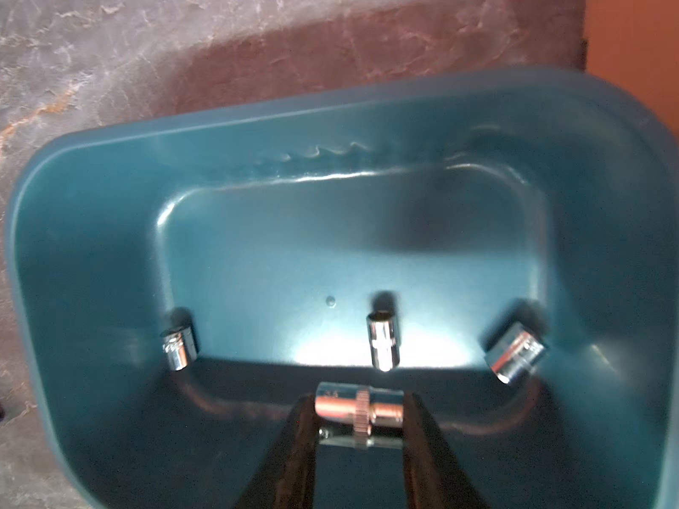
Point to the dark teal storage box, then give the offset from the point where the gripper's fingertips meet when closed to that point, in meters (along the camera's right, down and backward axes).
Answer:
[87,273], offset (-0.133, -0.040, -0.056)

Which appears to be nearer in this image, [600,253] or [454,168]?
[600,253]

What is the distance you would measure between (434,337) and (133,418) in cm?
17.3

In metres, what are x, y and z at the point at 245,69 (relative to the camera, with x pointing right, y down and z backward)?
(-0.051, -0.095, -0.158)

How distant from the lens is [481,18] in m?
0.13

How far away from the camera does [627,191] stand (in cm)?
8.1

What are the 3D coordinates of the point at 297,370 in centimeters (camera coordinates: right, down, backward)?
(-2.5, 6.5, -17.6)

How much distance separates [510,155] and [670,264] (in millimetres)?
67

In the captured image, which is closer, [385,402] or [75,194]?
[385,402]

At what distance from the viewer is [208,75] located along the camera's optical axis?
16.4 centimetres

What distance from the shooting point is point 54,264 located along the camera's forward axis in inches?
5.46

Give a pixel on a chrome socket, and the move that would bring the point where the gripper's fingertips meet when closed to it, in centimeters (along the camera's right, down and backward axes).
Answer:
(351, 403), offset (-0.2, -0.6, 0.7)

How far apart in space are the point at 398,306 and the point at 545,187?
8.7 cm

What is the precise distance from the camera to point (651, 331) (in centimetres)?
8.2

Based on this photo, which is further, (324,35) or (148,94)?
(148,94)

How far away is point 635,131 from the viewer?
0.07m

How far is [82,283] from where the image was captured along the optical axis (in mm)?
150

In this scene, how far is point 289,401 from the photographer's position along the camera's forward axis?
18.0cm
